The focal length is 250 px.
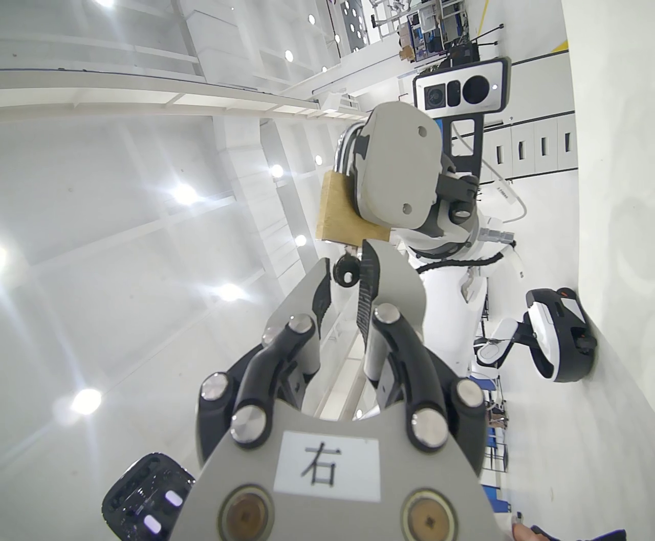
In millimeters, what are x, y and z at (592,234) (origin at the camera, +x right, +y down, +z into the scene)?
(382, -33, 338)

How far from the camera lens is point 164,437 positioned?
3.39m

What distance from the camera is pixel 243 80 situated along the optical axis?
4.03m

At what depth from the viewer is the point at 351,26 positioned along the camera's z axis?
19.476ft

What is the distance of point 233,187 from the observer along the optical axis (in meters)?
4.06

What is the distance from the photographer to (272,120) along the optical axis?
4591mm

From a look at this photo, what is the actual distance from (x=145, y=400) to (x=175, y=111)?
3.98 m

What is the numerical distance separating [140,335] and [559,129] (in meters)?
4.77

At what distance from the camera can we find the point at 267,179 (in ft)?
14.56

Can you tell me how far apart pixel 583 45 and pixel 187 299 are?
4.28 metres

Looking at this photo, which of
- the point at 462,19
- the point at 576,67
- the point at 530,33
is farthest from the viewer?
the point at 462,19

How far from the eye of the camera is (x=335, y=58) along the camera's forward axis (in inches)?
248.39

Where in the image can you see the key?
[345,269]

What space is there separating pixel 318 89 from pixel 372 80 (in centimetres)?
121.3

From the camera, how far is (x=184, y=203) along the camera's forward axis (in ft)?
11.50

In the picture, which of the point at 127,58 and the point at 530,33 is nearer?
the point at 530,33

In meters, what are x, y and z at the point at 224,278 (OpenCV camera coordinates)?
(-1.781, 0.352, 3.993)

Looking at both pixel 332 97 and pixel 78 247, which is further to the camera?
pixel 332 97
